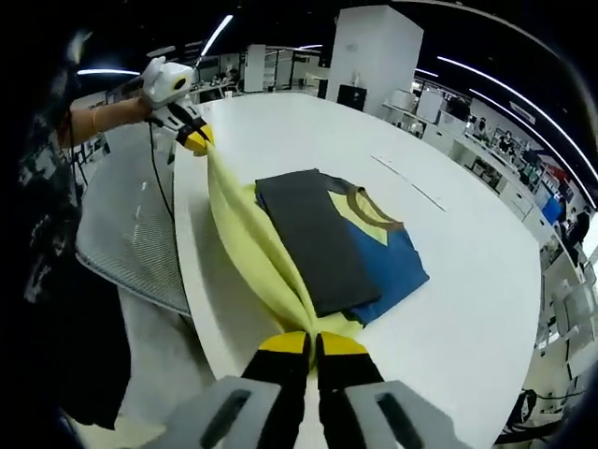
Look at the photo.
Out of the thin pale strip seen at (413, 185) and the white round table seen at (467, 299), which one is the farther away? The thin pale strip
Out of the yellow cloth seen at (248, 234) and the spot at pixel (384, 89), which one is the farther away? The spot at pixel (384, 89)
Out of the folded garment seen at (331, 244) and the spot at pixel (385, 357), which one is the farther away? The folded garment seen at (331, 244)
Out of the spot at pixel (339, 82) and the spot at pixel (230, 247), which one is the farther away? The spot at pixel (339, 82)
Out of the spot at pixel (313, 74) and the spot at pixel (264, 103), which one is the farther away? The spot at pixel (313, 74)
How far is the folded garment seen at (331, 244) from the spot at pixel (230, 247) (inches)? About 6.8 in
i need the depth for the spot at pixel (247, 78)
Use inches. About 159.1 in
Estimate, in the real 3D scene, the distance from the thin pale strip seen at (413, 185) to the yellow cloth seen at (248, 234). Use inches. About 19.2 in
